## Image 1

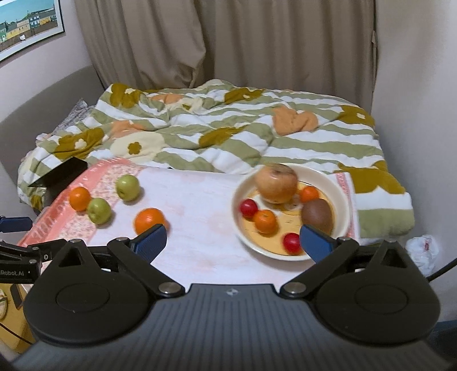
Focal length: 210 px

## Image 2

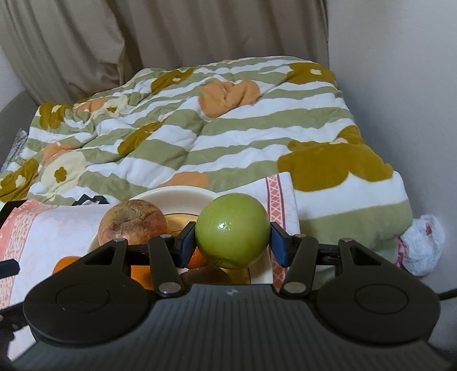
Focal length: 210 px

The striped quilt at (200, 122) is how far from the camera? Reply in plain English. Roughly 670 millimeters from the viewpoint.
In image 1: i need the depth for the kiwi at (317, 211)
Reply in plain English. Close to 304 millimeters.
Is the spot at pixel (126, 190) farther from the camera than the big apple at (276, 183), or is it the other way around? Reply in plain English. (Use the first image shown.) Probably the spot at pixel (126, 190).
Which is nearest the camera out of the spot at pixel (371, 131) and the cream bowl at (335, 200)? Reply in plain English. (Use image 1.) Closer: the cream bowl at (335, 200)
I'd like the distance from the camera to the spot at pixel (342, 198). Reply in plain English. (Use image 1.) Roughly 330 millimeters from the viewpoint.
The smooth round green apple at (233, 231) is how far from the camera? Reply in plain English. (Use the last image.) Approximately 114 millimeters.
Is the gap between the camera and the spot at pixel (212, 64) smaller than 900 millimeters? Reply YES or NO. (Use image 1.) NO
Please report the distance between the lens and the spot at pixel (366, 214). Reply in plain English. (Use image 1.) Close to 459 millimeters.
